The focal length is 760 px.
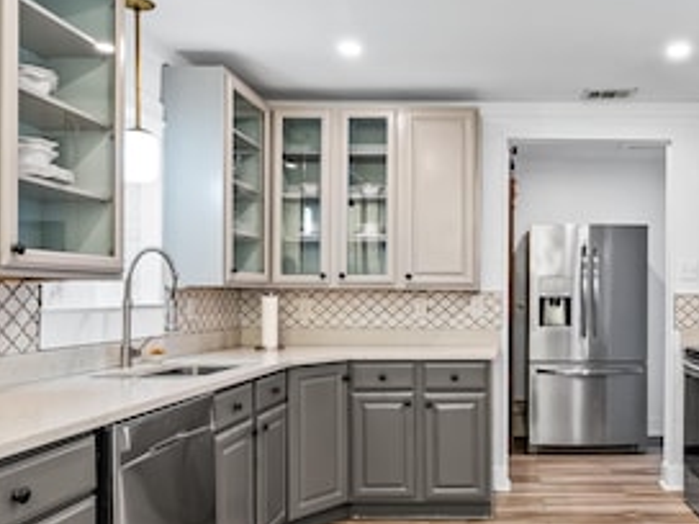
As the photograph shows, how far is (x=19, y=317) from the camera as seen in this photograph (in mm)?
2931

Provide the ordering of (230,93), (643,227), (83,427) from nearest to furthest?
(83,427), (230,93), (643,227)

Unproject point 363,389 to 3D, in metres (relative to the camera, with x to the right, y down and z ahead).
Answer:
(0.10, 0.66, 3.98)

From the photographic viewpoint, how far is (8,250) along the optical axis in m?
2.29

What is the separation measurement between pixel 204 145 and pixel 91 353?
4.09ft

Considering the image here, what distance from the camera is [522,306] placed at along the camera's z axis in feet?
18.7

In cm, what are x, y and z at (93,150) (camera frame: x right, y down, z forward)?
(-83, -37, 283)

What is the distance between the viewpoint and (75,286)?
127 inches

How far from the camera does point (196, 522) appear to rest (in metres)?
2.61

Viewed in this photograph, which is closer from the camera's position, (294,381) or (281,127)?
(294,381)

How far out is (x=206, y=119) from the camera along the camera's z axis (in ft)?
13.3

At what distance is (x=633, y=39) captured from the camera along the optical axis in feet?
11.1

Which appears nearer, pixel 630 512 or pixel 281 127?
pixel 630 512

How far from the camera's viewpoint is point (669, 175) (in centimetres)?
442

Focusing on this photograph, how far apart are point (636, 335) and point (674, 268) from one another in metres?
1.05

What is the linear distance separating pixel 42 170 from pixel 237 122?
6.07 ft

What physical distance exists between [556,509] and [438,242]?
5.40 ft

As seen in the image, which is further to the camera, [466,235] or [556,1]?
[466,235]

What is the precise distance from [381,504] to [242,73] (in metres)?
2.44

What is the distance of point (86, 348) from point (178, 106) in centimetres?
139

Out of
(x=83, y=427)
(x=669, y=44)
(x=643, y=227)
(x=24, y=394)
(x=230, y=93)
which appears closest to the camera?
(x=83, y=427)

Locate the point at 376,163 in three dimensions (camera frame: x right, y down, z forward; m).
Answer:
(0.19, -0.58, 4.52)

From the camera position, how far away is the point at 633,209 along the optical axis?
6101 mm
